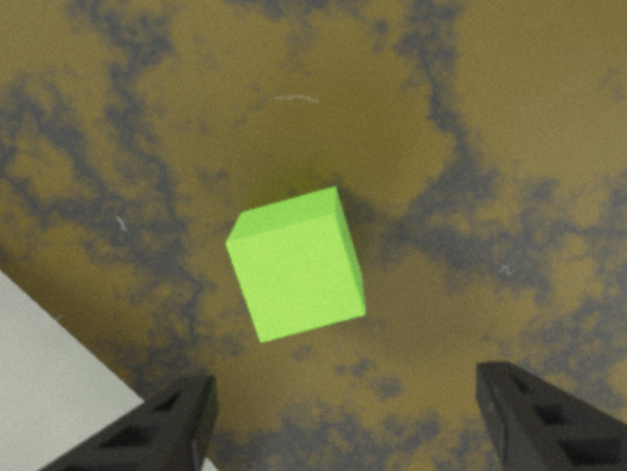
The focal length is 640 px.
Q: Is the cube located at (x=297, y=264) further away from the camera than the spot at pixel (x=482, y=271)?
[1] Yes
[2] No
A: [2] No
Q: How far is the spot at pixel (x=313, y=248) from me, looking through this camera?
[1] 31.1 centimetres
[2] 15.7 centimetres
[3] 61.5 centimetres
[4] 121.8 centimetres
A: [2] 15.7 centimetres
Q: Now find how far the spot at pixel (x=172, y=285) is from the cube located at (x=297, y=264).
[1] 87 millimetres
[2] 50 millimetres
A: [2] 50 millimetres
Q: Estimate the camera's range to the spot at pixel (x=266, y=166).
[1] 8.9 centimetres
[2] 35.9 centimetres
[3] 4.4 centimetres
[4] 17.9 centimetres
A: [4] 17.9 centimetres
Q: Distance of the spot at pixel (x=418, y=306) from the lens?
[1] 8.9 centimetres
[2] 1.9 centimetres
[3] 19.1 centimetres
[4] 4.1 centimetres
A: [3] 19.1 centimetres
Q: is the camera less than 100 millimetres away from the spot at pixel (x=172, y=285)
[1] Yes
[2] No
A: [2] No
